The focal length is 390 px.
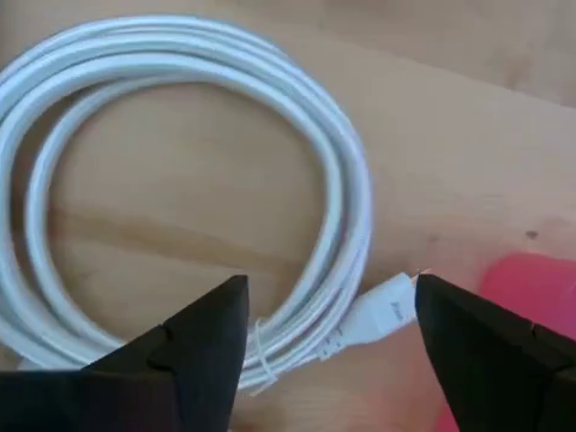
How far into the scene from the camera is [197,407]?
68 mm

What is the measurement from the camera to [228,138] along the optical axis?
0.489ft

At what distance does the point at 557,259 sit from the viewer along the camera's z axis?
162 millimetres

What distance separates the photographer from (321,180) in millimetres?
156

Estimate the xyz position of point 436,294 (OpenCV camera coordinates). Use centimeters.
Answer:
(3.6, 1.9, 9.3)

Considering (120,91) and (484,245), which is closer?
(120,91)

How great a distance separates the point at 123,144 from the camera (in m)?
0.145

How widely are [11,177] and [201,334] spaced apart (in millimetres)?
114

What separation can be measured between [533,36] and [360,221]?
106mm

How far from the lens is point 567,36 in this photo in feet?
0.521

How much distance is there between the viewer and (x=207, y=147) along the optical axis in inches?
5.85

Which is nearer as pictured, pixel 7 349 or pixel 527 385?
pixel 527 385

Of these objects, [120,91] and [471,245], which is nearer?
[120,91]

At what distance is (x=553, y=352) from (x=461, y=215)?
112 mm

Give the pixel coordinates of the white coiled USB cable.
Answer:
(154, 191)

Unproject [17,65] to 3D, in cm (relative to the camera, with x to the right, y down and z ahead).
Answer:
(-8.9, -4.9, 12.8)

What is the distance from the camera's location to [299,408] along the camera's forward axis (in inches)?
6.84

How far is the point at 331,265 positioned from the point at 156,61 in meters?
0.095
